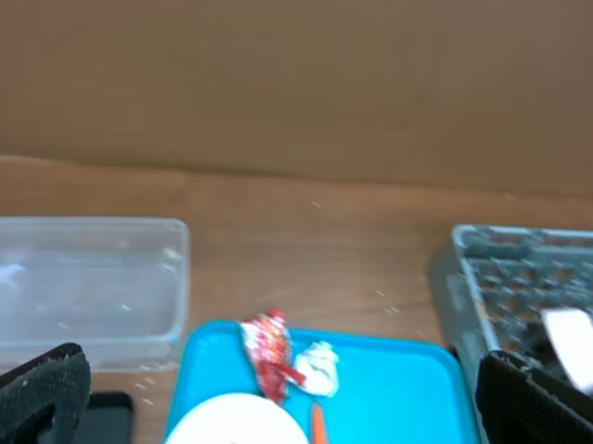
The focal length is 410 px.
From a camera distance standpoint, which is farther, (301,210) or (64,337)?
(301,210)

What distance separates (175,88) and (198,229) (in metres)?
0.241

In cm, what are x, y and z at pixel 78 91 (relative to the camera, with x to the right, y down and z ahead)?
(-36.1, -21.7, 66.5)

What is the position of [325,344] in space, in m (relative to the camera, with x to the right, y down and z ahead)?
(0.043, 0.183, 0.614)

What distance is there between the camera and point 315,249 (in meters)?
0.731

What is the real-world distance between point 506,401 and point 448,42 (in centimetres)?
63.7

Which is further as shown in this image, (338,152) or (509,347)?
(338,152)

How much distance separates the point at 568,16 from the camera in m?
0.588

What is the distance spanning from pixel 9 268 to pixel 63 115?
27.5 centimetres

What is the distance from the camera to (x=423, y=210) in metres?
0.824

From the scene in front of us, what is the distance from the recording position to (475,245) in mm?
703

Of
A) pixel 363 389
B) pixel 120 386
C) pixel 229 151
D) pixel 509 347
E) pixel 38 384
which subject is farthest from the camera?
pixel 229 151

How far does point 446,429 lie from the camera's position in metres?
0.571

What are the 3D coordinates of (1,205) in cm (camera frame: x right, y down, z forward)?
(-51.9, -2.9, 69.9)

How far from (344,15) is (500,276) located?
50.6cm

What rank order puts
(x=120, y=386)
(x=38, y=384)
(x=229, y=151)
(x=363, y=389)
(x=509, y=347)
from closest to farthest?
(x=38, y=384)
(x=120, y=386)
(x=363, y=389)
(x=509, y=347)
(x=229, y=151)

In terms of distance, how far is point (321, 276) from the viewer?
69.9 cm

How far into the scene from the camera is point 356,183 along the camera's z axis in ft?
2.777

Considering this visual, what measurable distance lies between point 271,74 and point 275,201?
0.786 feet

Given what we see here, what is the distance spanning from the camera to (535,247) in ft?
2.339

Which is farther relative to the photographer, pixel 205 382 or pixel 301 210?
pixel 301 210

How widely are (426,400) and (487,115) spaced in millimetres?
488

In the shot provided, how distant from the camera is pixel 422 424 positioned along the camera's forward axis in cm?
57.0
